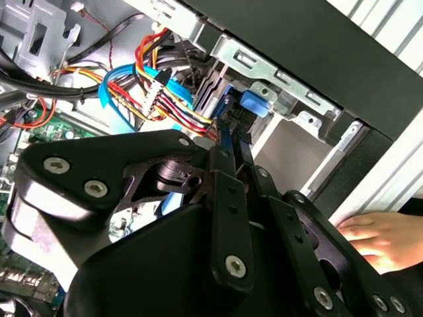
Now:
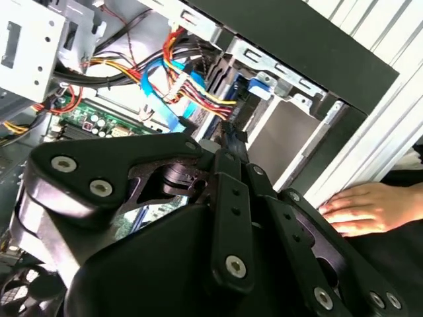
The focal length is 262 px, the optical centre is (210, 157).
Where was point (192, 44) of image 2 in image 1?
[179, 53]
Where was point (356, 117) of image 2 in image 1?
[378, 143]
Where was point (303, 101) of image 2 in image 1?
[310, 121]
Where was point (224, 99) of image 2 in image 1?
[210, 117]
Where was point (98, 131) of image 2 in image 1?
hidden
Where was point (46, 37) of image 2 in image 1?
out of view
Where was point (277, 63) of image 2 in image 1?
[277, 70]
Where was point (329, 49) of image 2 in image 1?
[345, 54]
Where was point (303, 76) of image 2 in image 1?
[310, 87]
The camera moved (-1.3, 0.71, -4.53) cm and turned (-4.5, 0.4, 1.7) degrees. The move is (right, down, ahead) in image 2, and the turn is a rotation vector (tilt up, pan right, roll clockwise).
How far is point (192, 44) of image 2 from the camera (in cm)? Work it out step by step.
Match in image 1: (179, 53)
Lens distortion: small
Without the rotation = (179, 53) rotated by (4.5, -0.4, -1.7) degrees = (173, 29)
Disparity in x = 173 − 192 = -19 px
Pixels from centre = 173 − 210 = -37 px
Depth = (focal length × move right − pixels from centre × move ahead) ÷ disparity = (262 × (-1.3) − (-37) × (-4.53)) ÷ (-19) = (-340.6 − 167.61) ÷ (-19) = -508.21 ÷ (-19) = 26.7 cm
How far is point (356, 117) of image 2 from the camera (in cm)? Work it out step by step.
Match in image 1: (378, 143)
Lens distortion: small
Without the rotation = (378, 143) rotated by (4.5, -0.4, -1.7) degrees = (376, 117)
Disparity in x = 376 − 356 = 20 px
Pixels from centre = 376 − 210 = 166 px
Depth = (focal length × move right − pixels from centre × move ahead) ÷ disparity = (262 × (-1.3) − 166 × (-4.53)) ÷ 20 = (-340.6 − (-751.98)) ÷ 20 = 411.38 ÷ 20 = 20.6 cm
